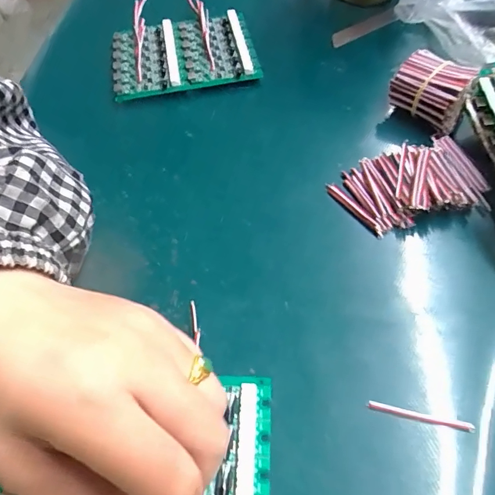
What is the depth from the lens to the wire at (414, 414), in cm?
19.7
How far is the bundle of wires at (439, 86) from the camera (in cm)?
29.2
